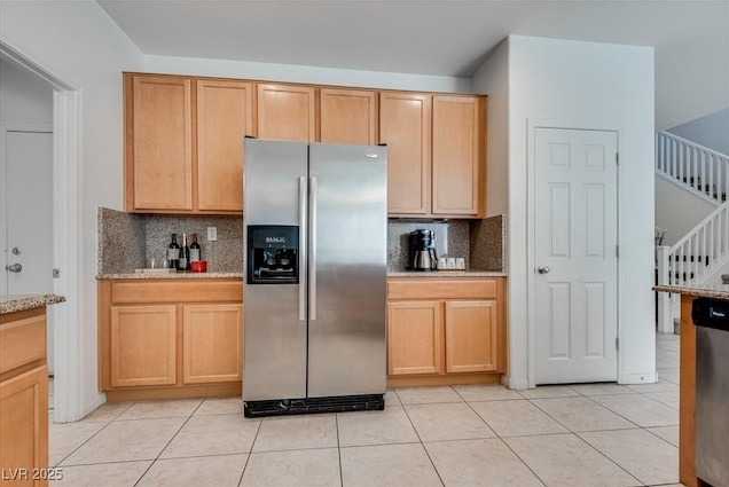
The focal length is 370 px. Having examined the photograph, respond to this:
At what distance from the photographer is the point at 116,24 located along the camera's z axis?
2.68m

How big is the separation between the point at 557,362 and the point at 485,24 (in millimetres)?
2592

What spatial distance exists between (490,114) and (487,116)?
38 millimetres

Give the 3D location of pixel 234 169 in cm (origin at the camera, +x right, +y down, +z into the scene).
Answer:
(-102, -59, 293)

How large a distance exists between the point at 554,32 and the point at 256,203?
254cm

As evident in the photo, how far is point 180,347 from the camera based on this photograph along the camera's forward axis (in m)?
2.60

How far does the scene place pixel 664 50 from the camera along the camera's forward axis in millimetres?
3084

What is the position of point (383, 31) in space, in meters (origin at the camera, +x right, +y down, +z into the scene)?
(0.14, -1.57, 2.76)

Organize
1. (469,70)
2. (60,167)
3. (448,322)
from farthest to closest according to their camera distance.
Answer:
1. (469,70)
2. (448,322)
3. (60,167)

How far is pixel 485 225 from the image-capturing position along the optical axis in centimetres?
323

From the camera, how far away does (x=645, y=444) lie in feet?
6.60

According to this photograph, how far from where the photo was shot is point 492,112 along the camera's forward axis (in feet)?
10.2

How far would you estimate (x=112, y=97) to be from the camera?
2651 mm

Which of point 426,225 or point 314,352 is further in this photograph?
point 426,225

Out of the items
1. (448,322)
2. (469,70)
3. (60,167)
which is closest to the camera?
(60,167)

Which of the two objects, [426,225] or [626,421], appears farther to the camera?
[426,225]

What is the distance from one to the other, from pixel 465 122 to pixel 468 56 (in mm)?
545

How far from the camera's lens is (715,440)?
4.80 feet

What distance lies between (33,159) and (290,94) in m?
2.14

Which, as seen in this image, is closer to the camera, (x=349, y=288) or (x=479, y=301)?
(x=349, y=288)

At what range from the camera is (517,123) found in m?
2.86

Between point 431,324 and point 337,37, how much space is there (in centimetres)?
231

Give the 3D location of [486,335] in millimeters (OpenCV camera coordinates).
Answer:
(953, 716, 2898)
